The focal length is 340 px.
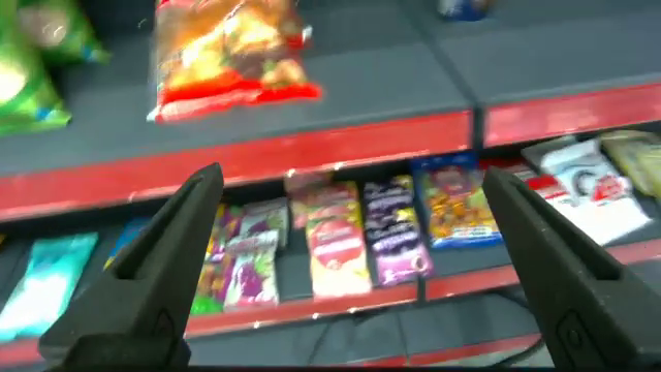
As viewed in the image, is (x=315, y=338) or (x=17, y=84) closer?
(x=17, y=84)

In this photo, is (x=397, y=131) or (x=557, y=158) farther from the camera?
(x=557, y=158)

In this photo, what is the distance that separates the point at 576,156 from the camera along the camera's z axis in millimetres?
763

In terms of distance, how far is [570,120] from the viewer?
35.0 cm

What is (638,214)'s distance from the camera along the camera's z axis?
705 mm

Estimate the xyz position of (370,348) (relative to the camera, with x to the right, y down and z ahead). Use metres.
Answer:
(0.112, 0.444, 0.969)

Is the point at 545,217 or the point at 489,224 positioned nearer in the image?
the point at 545,217

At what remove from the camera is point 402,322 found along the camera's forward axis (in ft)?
3.292

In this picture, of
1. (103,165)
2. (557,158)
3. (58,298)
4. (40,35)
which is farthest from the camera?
(557,158)

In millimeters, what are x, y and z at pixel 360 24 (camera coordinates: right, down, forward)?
(42, -239, 476)

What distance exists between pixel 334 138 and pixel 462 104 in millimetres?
134

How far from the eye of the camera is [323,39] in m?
0.456

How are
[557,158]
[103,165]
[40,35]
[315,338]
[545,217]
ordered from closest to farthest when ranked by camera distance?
[545,217] → [103,165] → [40,35] → [557,158] → [315,338]

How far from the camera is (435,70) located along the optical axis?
0.387 metres

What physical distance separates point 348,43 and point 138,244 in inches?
16.54

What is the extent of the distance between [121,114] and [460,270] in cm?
60.6

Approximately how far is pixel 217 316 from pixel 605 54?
2.334ft

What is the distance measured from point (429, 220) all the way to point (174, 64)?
53.5cm

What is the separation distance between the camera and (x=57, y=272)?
0.665 meters

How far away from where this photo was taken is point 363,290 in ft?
2.102

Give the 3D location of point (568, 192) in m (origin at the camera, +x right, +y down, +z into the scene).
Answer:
(0.502, -0.002, 0.714)

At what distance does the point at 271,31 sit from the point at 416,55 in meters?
0.180

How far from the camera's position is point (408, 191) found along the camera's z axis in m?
0.754
